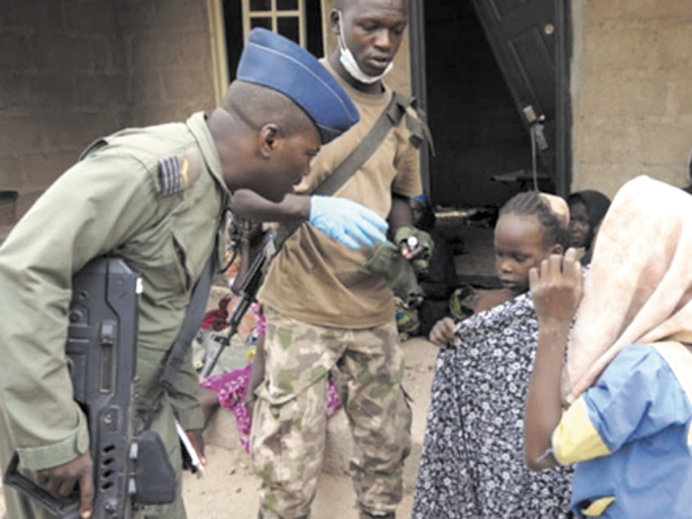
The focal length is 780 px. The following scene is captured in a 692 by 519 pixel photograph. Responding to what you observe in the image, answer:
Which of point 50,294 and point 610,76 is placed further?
point 610,76

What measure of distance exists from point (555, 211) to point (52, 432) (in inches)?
54.2

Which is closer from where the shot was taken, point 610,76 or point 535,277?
point 535,277

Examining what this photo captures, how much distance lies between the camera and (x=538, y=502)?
2140 mm

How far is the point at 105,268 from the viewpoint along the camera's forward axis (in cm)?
155

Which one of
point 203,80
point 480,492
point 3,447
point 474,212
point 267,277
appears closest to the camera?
point 3,447

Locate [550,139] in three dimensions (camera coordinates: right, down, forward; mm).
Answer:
(1290, -761, 4841)

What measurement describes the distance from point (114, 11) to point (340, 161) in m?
4.81

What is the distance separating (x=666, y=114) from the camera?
14.5ft

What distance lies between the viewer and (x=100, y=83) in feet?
21.5

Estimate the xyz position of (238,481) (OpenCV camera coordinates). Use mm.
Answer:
(-501, 1044, 3700)

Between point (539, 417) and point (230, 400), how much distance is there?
2483 mm

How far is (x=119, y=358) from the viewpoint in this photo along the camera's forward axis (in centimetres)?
160

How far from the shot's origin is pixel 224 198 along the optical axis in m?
1.74

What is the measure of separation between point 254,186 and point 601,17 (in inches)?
136

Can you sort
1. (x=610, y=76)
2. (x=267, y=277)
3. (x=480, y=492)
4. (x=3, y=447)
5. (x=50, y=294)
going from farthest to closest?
(x=610, y=76) > (x=267, y=277) > (x=480, y=492) > (x=3, y=447) > (x=50, y=294)

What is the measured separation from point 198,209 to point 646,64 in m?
3.57

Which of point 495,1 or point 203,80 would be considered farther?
point 203,80

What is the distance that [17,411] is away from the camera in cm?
147

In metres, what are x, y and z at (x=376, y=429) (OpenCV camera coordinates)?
(0.10, 0.57, 2.63)

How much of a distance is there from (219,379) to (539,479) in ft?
7.31

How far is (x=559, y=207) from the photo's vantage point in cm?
216

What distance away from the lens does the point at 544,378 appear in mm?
1634
